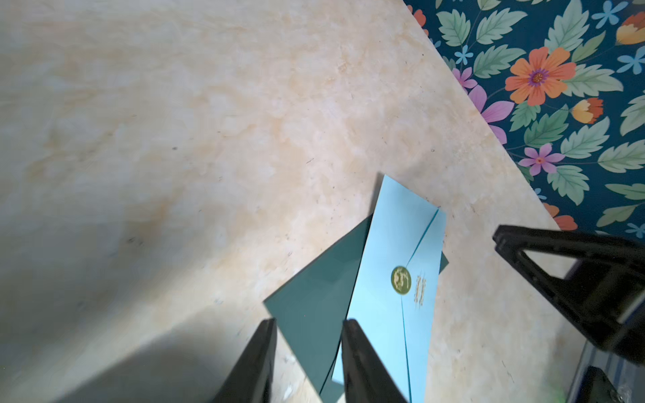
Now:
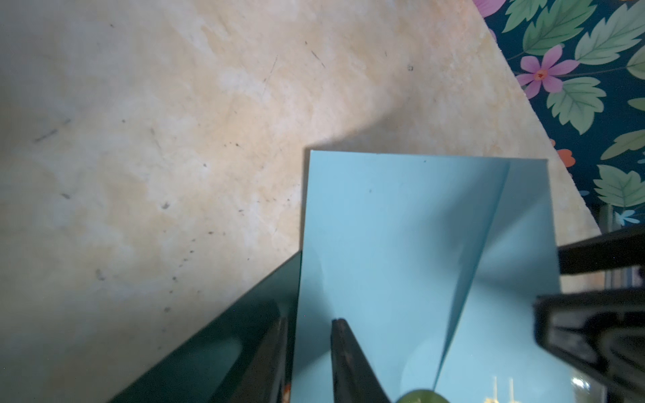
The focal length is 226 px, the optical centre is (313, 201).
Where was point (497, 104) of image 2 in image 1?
[492, 174]
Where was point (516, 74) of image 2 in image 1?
[520, 157]
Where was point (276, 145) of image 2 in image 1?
[368, 175]
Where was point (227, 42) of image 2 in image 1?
[356, 137]
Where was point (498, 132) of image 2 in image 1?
[491, 190]
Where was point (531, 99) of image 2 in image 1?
[536, 175]
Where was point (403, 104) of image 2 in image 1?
[426, 166]
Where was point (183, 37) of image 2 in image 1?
[343, 135]
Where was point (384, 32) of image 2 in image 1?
[419, 133]
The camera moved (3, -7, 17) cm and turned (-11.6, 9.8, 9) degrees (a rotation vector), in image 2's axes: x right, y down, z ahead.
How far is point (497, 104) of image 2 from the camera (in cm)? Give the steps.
In image 1: (492, 174)
Lens distortion: small
Without the rotation = (492, 174) rotated by (11.6, -9.8, -9) degrees = (435, 108)
Shift in x = 435 - 497 = -62 px
Pixels from centre = 435 - 313 = 122 px
Depth = (focal length · move right - pixels from centre · move ahead) / shift = (226 · 3 - 122 · 17) / (-62) = (678 - 2074) / (-62) = -1396 / (-62) = 22.5 cm
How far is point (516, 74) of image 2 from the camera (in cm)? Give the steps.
In image 1: (520, 157)
Lens distortion: small, but non-square pixels can throw off triangulation
Depth by eye ≈ 32.6 cm
